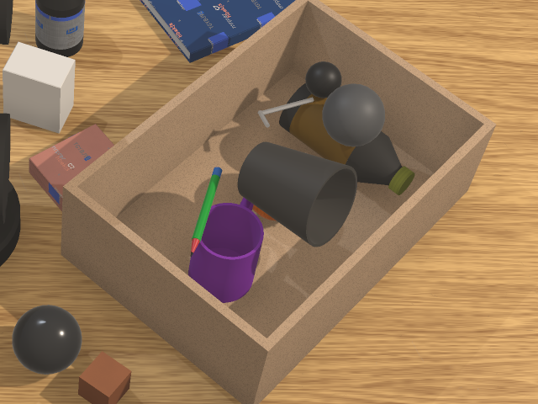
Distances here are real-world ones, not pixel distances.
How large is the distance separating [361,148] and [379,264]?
0.470ft

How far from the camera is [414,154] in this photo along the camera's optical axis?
5.143 feet

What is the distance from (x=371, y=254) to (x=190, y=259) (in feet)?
0.625

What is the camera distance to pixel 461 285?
4.868ft

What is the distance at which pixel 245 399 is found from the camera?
1.355 meters

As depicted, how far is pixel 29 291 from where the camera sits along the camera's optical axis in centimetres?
140.6

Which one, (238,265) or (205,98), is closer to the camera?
(238,265)

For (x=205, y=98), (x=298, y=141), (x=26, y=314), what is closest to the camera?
(x=26, y=314)

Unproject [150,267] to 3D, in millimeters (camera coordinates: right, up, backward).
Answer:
(-112, -62, -1320)

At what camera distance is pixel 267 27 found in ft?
4.917

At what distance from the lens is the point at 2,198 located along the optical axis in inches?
51.64

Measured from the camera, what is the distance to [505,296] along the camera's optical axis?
1.484 meters

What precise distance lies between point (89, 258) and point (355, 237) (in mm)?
292

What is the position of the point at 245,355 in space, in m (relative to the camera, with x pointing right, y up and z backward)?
(-0.022, -0.144, -1.299)

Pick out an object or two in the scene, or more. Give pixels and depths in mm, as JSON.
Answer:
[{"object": "bottle", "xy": [364, 158], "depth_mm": 1496}, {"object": "ball", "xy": [46, 339], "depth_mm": 1306}]

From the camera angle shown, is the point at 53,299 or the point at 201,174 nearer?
the point at 53,299

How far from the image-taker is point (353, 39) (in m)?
1.519

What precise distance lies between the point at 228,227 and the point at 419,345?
23.1 cm
